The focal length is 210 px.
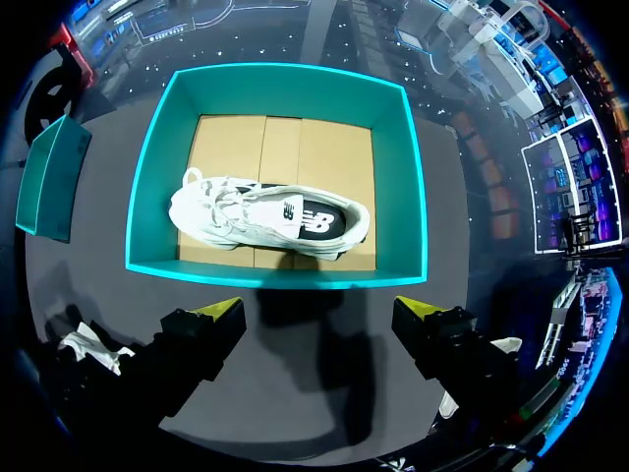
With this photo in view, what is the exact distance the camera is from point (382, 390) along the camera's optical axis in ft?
1.10

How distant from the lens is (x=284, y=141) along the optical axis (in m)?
0.35

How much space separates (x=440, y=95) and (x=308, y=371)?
31.47 inches

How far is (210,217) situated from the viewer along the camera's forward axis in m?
0.24

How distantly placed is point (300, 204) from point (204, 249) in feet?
0.62

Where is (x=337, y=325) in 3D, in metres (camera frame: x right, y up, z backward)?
(0.032, -0.175, -0.339)

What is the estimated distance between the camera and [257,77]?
0.815 ft

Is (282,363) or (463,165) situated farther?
(463,165)

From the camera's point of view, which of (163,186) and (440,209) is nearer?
(163,186)

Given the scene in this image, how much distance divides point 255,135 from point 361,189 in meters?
0.22

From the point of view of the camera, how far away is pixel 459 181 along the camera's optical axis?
0.43 m

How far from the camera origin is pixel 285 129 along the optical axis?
358 millimetres

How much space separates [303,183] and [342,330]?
0.27 metres

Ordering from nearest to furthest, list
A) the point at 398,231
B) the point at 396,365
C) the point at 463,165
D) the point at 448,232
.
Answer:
the point at 398,231, the point at 396,365, the point at 448,232, the point at 463,165

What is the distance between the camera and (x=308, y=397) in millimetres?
310

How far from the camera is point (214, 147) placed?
0.33 metres

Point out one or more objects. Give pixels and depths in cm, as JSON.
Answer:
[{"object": "teal shoebox", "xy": [413, 197], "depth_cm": 25.6}]

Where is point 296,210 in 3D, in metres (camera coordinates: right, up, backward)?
(-0.027, 0.019, -0.247)
